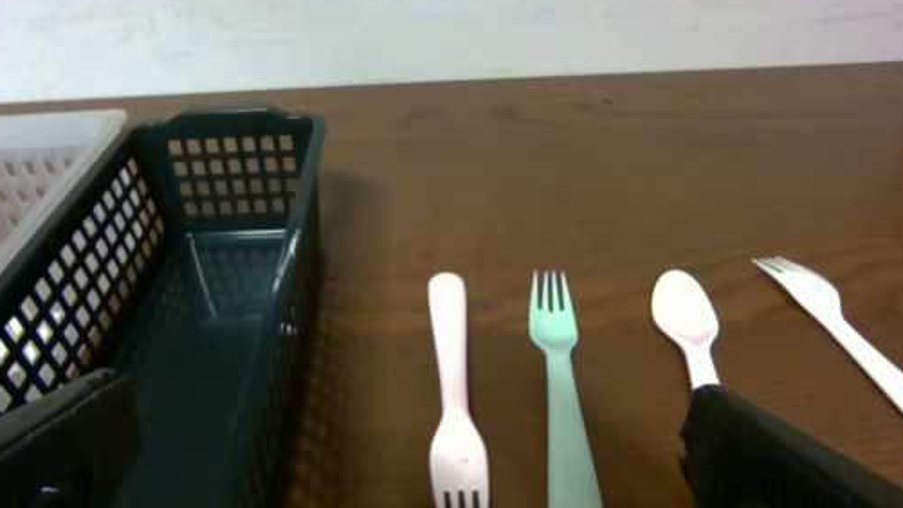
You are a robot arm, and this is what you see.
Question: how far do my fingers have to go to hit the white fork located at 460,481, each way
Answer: Right 0.9 inches, down 5.4 inches, forward 4.2 inches

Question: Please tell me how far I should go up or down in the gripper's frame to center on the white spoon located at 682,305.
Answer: Down 4.4 inches

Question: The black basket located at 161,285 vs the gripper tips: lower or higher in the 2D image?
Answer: Higher

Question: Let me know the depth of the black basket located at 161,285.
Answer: About 14.5 inches

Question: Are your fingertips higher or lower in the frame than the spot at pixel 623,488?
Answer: Higher

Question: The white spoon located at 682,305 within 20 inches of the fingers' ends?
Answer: Yes

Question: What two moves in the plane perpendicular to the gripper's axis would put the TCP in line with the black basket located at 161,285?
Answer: Left 6.1 inches, down 4.9 inches

